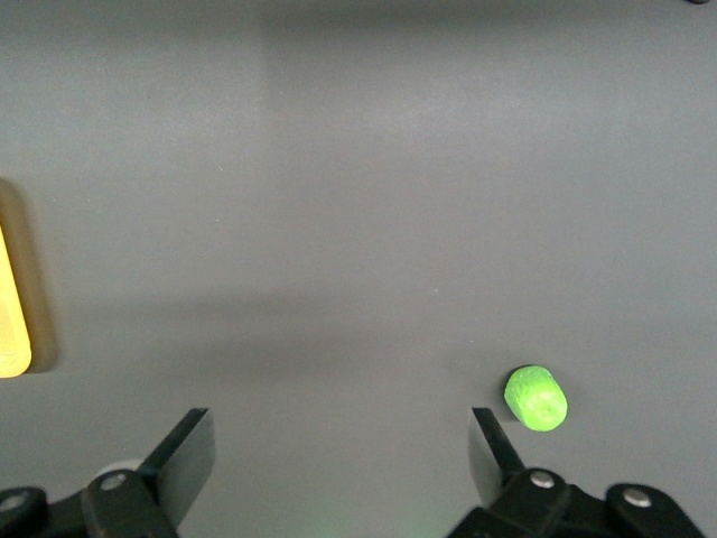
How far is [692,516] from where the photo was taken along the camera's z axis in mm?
636

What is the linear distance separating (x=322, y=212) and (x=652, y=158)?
0.410 metres

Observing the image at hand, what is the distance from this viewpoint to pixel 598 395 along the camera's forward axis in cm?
59.5

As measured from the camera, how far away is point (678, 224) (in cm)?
54.2

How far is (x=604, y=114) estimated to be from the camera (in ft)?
1.684

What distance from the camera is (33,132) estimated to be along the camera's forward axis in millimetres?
519

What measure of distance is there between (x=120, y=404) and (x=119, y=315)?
13.1 centimetres

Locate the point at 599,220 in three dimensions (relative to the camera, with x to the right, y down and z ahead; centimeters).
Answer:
(29.9, -6.3, 54.1)

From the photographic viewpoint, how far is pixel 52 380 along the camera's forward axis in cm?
59.1

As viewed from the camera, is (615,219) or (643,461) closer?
(615,219)

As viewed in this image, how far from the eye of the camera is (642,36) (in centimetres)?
49.5

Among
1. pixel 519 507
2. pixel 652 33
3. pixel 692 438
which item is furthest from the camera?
pixel 692 438

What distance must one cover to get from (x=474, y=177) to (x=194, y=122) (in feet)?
1.130

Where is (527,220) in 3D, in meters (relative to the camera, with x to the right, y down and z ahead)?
(0.207, -0.063, 0.541)

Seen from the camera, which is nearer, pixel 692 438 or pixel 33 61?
pixel 33 61

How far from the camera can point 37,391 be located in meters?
0.595

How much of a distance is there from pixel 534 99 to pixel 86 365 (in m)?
0.673

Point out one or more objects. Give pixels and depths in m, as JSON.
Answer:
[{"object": "apple", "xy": [537, 397], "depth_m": 0.530}]
